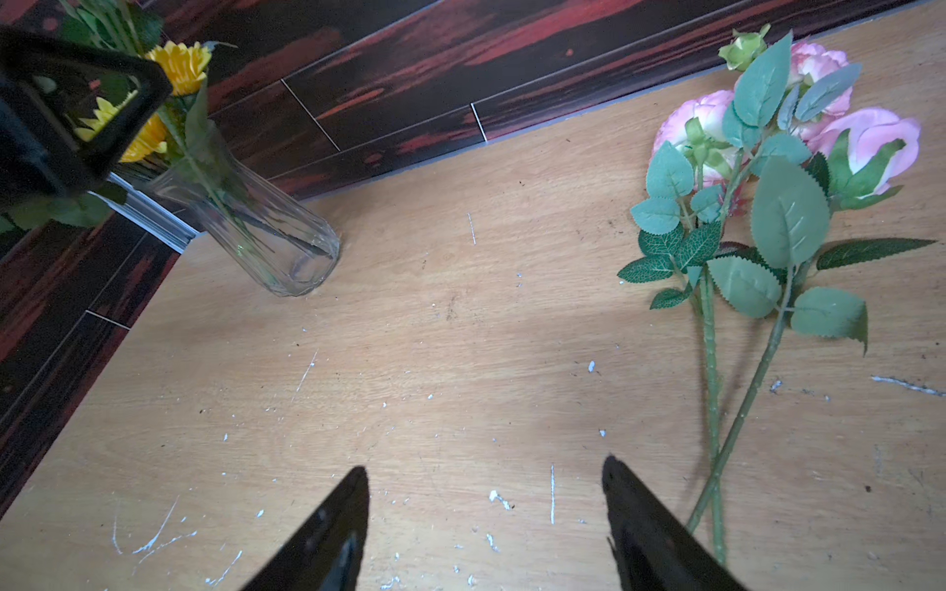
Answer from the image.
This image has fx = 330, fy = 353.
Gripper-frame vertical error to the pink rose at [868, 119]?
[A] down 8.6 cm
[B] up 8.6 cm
B
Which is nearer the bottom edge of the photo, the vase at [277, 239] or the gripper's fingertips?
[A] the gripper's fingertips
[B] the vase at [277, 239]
A
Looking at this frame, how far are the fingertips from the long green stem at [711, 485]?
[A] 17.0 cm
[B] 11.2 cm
A
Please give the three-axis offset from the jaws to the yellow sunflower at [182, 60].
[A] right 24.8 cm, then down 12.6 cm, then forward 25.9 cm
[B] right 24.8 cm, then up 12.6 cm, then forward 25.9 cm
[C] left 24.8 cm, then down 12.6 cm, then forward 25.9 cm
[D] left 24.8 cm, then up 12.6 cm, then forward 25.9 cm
D
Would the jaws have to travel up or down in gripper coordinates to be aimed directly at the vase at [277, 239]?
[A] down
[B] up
A
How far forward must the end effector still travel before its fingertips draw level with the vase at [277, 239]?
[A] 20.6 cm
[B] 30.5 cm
B
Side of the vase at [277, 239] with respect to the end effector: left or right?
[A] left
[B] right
A
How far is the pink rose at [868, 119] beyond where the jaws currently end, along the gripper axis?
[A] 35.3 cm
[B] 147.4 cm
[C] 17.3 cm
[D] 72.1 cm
C
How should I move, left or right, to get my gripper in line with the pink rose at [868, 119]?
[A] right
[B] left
A
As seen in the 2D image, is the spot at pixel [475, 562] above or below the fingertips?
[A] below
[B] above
A
